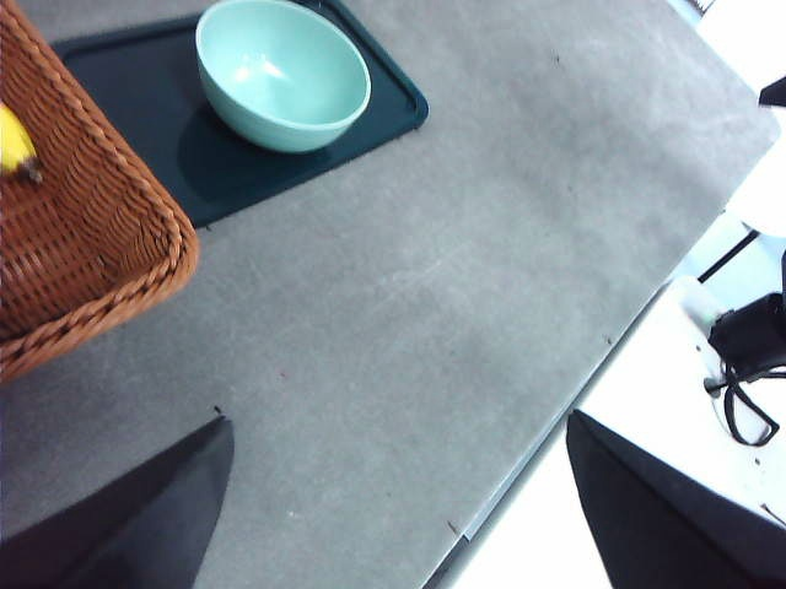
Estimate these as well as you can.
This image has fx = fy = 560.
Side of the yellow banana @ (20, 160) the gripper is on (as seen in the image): right
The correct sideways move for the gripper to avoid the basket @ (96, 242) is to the right.
